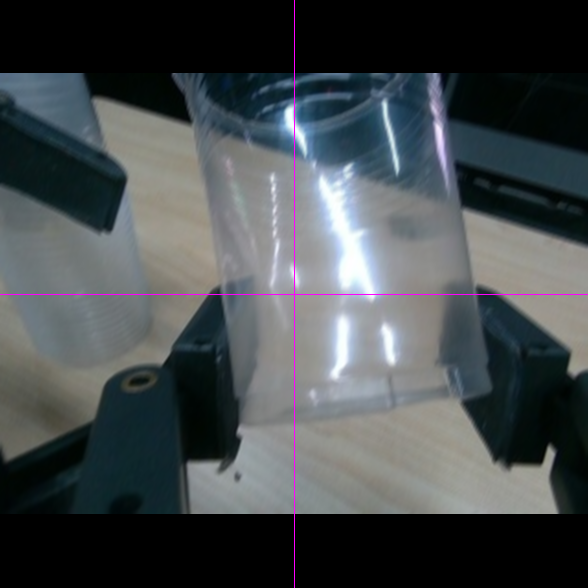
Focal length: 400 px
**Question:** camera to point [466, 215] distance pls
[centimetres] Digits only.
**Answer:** 44.1

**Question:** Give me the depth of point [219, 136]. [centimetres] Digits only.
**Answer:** 7.9

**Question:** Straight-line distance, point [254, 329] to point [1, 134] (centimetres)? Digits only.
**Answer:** 10.9

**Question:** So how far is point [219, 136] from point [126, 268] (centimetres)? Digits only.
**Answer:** 17.0

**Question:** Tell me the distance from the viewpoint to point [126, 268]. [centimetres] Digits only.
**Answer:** 22.9

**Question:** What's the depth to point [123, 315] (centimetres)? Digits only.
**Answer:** 24.2

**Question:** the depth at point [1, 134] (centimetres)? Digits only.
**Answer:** 12.3

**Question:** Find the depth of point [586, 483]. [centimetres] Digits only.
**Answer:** 6.3

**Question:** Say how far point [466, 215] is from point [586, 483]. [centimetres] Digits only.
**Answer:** 42.2

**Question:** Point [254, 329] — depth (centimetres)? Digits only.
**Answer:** 7.5

